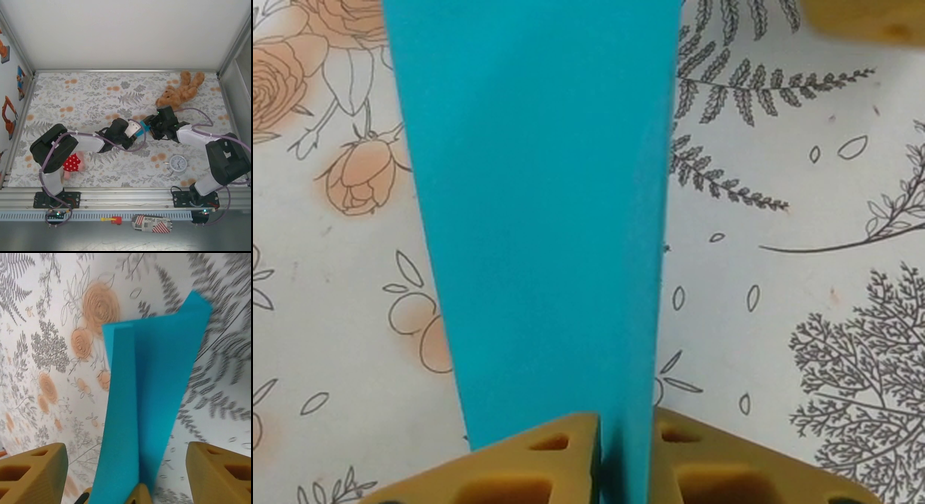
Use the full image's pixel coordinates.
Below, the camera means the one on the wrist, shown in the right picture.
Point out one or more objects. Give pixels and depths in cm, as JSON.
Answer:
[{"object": "flowered bench", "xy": [267, 355], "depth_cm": 12.3}, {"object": "blue paper", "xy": [545, 131], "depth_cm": 11.9}]

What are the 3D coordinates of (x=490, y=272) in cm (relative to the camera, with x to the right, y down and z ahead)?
(-2.0, 0.4, 12.2)

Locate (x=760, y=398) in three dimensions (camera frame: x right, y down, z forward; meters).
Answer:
(0.034, 0.029, 0.116)

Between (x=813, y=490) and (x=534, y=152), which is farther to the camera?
(x=534, y=152)

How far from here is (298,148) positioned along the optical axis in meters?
0.138

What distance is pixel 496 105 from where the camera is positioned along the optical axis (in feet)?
0.417

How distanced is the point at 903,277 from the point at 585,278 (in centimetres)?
6.8

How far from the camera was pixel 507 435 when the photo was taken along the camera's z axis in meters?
0.114

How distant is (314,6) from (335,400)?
0.101 metres

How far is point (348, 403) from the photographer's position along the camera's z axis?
0.119m

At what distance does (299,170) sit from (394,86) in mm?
30

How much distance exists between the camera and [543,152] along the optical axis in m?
0.120

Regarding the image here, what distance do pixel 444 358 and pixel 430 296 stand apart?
0.014 metres

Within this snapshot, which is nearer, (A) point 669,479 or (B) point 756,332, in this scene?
(A) point 669,479

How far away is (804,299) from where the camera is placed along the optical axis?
0.121 meters

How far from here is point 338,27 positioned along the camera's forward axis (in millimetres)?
148

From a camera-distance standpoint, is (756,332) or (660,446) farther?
(756,332)

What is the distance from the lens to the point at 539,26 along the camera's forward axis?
0.121 meters
